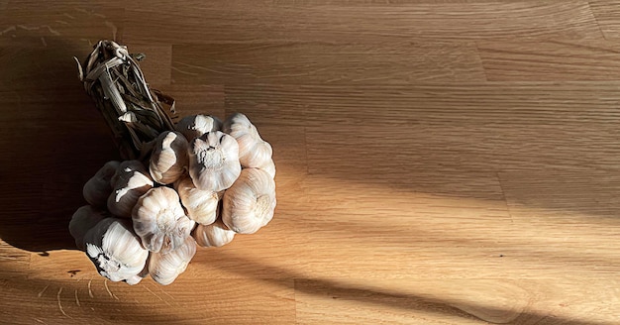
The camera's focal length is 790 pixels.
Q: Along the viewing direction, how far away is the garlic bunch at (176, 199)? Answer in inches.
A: 25.0 inches
